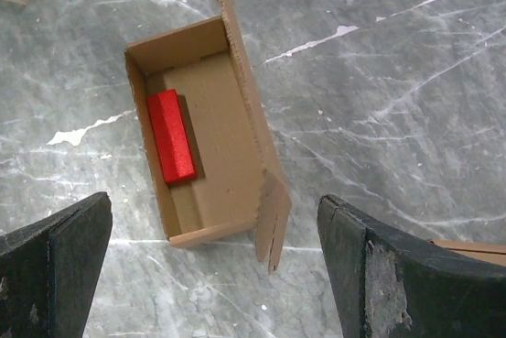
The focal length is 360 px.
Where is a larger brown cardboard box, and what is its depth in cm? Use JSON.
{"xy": [238, 193], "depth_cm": 32.1}
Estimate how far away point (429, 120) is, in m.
0.324
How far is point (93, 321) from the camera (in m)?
0.306
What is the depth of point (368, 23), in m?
0.357
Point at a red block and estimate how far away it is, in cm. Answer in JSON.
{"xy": [177, 166], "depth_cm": 31.9}
